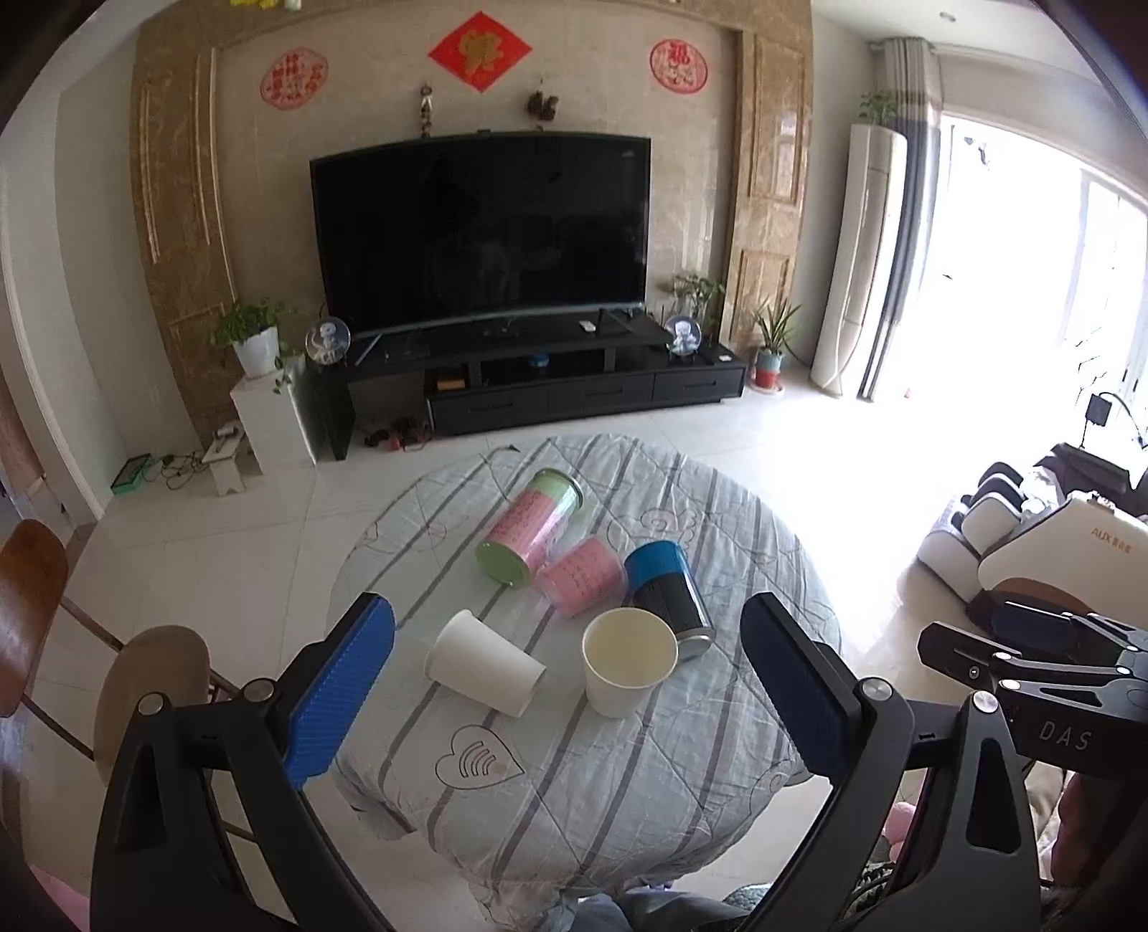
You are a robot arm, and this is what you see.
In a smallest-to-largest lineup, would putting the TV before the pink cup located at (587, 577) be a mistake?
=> yes
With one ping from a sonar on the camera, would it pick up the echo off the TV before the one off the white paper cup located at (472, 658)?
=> no
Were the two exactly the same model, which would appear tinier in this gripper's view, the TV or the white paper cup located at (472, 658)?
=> the TV
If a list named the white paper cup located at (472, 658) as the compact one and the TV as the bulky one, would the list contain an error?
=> no
